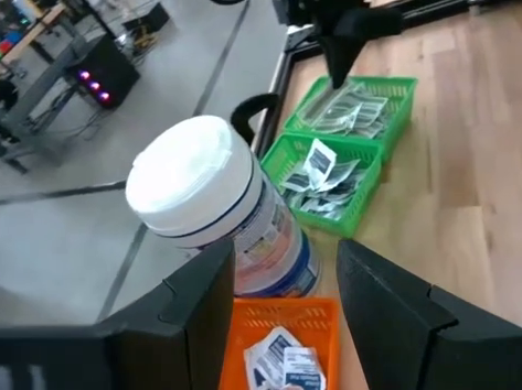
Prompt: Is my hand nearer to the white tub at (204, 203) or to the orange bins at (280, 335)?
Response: white tub

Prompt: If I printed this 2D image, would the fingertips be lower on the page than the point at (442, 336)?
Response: no

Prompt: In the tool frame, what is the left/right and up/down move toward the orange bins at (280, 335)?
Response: 0.4 inches to the right, 8.2 inches down

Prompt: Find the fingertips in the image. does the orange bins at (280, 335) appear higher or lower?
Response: lower

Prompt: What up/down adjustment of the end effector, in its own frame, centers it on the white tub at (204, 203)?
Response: 1.6 inches down

